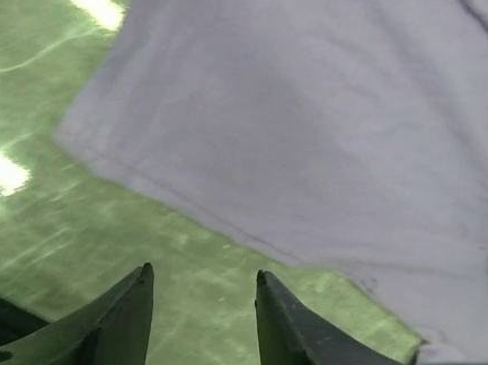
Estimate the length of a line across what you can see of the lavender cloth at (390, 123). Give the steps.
True size ≈ 23.4 cm
Endpoints: (309, 263), (459, 6)
Apparent size = √((459 - 309)² + (263 - 6)²) = 298 px
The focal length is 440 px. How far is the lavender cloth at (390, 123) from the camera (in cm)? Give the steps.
Depth = focal length · true size / apparent size = 440 · 23.4 / 298 = 34.6 cm
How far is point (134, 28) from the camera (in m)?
0.278
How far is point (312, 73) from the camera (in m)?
0.321
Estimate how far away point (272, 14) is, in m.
0.300
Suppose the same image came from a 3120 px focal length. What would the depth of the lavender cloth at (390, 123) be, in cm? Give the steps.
Depth = focal length · true size / apparent size = 3120 · 23.4 / 298 = 245.0 cm
